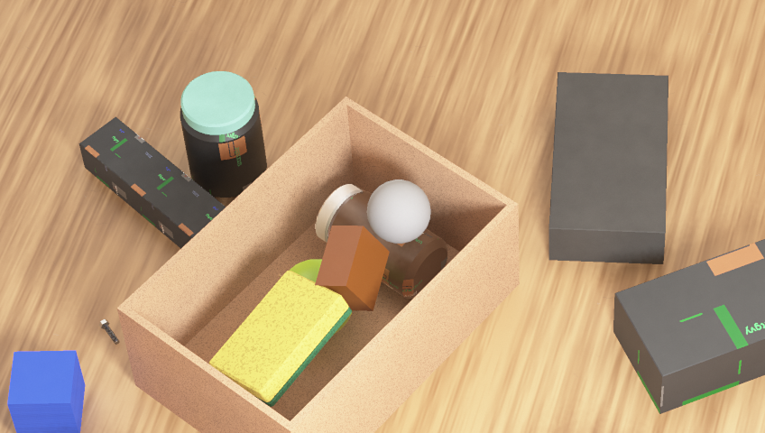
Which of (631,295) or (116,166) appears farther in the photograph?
(116,166)

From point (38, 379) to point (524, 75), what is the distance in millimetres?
579

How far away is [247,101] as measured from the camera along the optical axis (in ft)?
7.37

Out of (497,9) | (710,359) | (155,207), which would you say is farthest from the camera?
(497,9)

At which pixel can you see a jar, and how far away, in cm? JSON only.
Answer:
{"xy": [222, 133], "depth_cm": 224.1}

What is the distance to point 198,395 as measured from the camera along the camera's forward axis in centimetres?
210.4

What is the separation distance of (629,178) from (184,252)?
16.51 inches

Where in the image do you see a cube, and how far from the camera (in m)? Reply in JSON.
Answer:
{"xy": [46, 391], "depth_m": 2.129}

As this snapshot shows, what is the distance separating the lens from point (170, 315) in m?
2.17

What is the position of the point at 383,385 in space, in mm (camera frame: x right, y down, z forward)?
(1, 146, 2116)

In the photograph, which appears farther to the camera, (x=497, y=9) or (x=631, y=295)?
(x=497, y=9)

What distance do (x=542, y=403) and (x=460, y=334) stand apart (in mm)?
98

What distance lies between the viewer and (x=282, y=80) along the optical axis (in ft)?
7.89

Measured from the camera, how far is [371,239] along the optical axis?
213.8 centimetres

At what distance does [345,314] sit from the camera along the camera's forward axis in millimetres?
2110

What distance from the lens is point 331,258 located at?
212.6cm

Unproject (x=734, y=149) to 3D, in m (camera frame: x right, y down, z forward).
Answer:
(0.334, -0.064, 2.323)

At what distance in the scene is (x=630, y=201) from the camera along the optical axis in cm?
222.9

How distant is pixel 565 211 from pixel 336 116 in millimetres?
224
